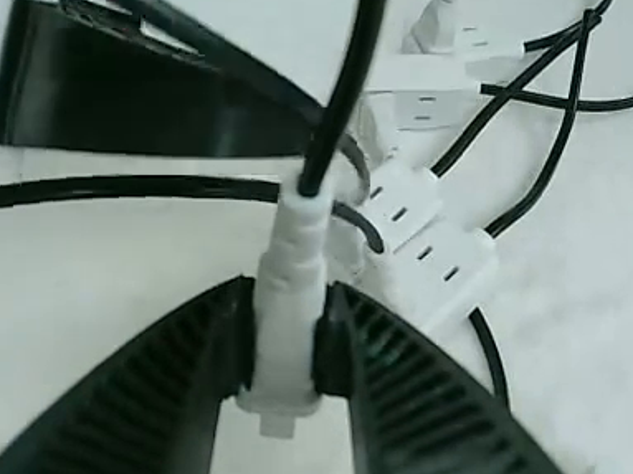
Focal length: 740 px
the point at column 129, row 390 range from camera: 10.0 cm
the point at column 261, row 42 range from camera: 36.2 cm
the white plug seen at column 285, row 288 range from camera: 12.3 cm
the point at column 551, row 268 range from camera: 28.2 cm
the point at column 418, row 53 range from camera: 33.3 cm
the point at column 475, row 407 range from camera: 9.8 cm
